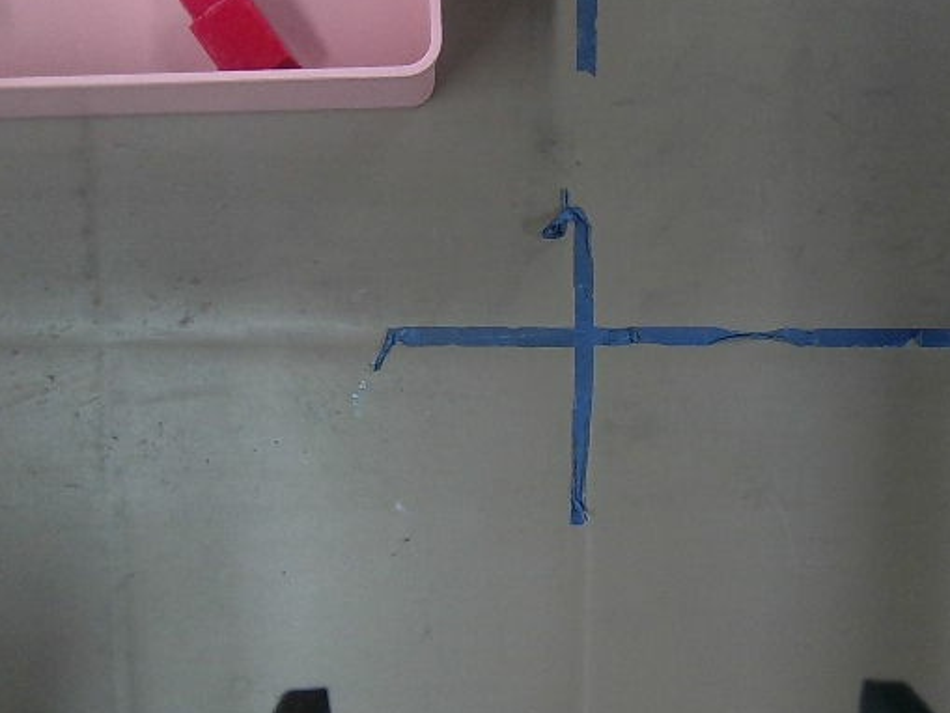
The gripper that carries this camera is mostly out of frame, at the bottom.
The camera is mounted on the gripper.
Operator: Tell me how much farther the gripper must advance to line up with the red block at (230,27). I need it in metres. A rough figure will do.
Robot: around 0.27 metres
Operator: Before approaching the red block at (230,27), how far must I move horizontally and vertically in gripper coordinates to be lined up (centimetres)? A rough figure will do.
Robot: left 15 centimetres; up 20 centimetres
